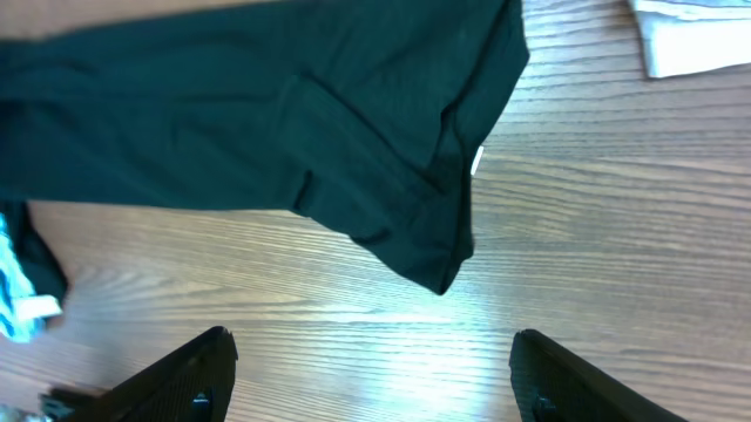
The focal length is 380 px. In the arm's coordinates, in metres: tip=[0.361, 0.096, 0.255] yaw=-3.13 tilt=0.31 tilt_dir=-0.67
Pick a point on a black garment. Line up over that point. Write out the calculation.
Black garment: pixel (311, 107)
Going straight down, the gripper lands at: (442, 186)
Offset right in the picture ≈ -0.116 m
Offset up in the picture ≈ 0.065 m
Picture right, in the arm's axes = (cos(yaw), sin(yaw)) = (cos(-3.13), sin(-3.13)) = (-1.000, -0.012)
Picture up, in the arm's axes = (-sin(yaw), cos(yaw)) = (0.012, -1.000)
Move = offset right · picture right + offset up · picture up = -0.116 · (-1.000, -0.012) + 0.065 · (0.012, -1.000) = (0.117, -0.064) m
Goal = tip + move = (0.361, 0.096) + (0.117, -0.064) = (0.478, 0.032) m
Length of the move = √(0.117² + (-0.064)²) = 0.133 m
Lined up before the move (within 0.02 m)? 0.133 ≥ 0.02, so no
